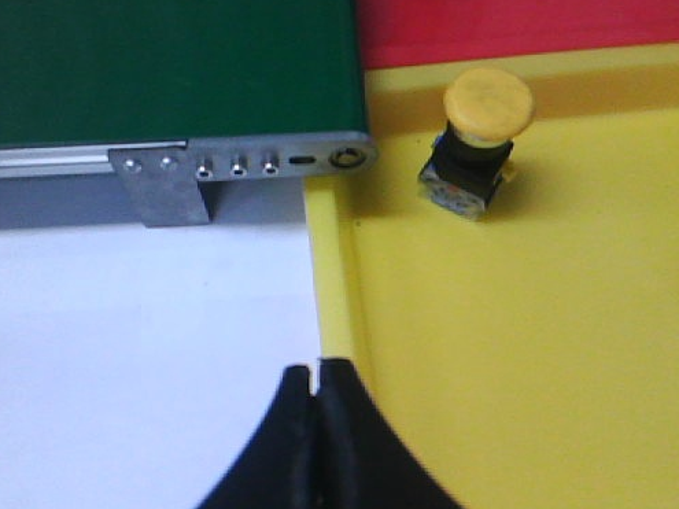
Q: So how far away from us is the surface at (615,432) in this picture in inches?
A: I'd estimate 11.8 inches.
Q: From this vantage point, how far off is the surface at (416,111) in inches?
A: About 14.0 inches.
Q: I want the one farther from the camera, the surface at (538,240) or the surface at (535,474).
A: The surface at (538,240) is further.
Q: Tell me the distance from the viewpoint to the surface at (596,476). In inches, please.
A: Maybe 11.5 inches.
Q: Depth reading at the surface at (430,85) in inches?
A: It's about 13.6 inches away.
